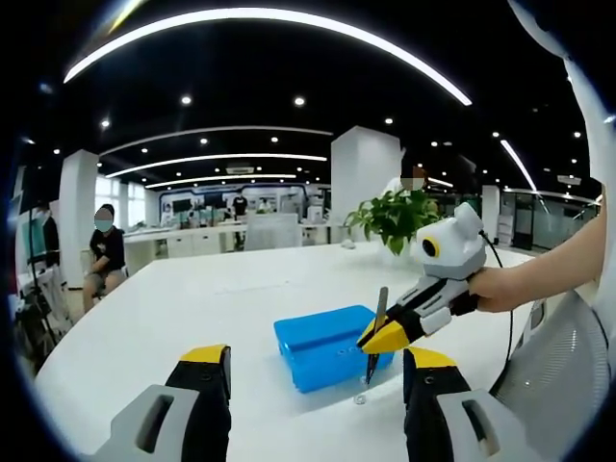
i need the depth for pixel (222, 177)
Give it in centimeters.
It's about 453.5 cm away.
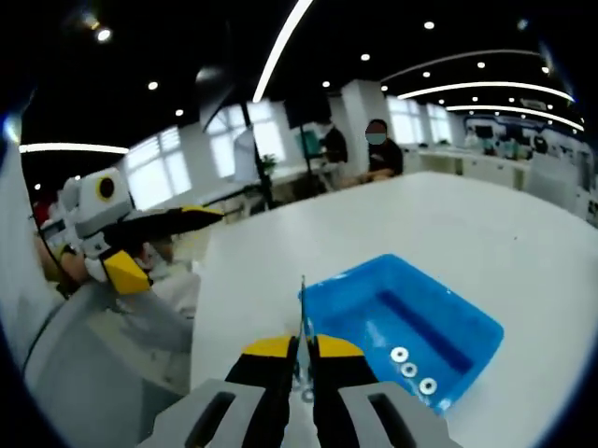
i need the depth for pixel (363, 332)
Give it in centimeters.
It's about 18.6 cm away.
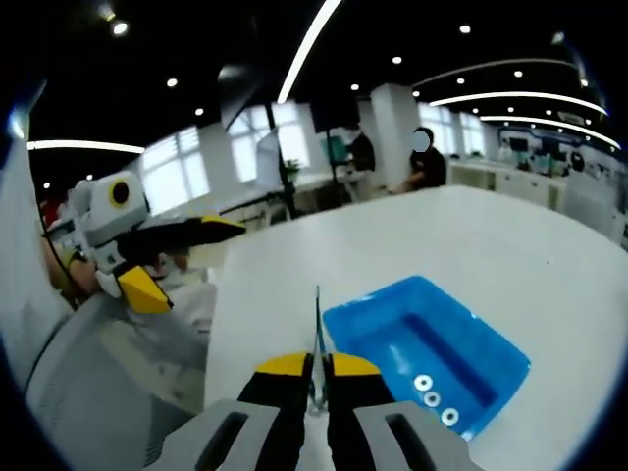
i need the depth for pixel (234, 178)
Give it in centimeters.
It's about 349.3 cm away.
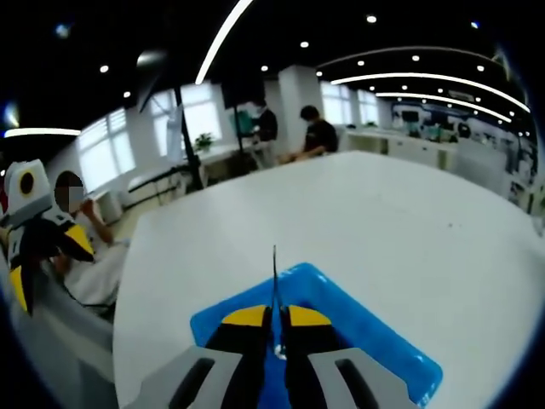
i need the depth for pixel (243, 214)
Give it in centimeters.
It's about 40.9 cm away.
